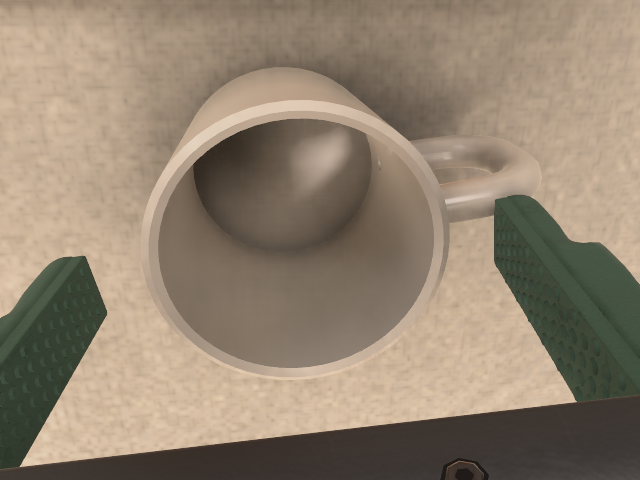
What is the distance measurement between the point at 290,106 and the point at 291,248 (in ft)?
0.319

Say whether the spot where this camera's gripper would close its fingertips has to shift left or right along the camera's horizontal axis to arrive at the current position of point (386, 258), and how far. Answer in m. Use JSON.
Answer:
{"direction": "right", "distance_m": 0.029}

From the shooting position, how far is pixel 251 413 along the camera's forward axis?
0.821ft

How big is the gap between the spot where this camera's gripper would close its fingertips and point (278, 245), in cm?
5.8

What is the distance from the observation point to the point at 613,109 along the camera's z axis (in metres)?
0.209

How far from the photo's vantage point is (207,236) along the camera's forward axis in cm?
18.8

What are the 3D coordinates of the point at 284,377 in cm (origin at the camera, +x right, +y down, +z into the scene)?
(-1.0, 3.7, 14.9)

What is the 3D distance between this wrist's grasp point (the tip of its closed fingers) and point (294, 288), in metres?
0.036

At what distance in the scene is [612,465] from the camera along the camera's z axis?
0.055 m

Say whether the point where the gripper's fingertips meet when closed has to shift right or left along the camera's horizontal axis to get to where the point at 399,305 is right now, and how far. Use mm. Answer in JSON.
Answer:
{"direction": "right", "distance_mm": 30}

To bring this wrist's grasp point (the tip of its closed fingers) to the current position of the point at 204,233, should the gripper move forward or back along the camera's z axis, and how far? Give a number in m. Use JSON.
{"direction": "forward", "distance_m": 0.034}

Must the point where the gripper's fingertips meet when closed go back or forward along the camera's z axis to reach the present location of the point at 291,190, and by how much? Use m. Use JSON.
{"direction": "forward", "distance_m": 0.049}

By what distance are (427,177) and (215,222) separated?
98mm

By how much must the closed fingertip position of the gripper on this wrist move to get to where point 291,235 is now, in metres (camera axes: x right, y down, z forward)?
(-0.003, -0.007, 0.056)

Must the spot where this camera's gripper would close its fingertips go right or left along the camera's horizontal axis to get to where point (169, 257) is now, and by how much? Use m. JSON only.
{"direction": "left", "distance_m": 0.031}

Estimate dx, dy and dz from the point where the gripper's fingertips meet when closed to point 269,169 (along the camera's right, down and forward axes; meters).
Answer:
(-0.010, -0.030, 0.045)

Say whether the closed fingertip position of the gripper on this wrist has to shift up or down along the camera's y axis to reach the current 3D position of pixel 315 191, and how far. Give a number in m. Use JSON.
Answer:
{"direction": "up", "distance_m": 0.023}

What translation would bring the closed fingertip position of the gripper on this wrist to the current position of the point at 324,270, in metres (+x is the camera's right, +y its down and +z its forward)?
(0.009, 0.006, 0.041)

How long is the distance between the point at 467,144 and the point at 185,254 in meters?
0.096

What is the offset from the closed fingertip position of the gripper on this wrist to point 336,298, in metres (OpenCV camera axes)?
(0.013, 0.014, 0.023)
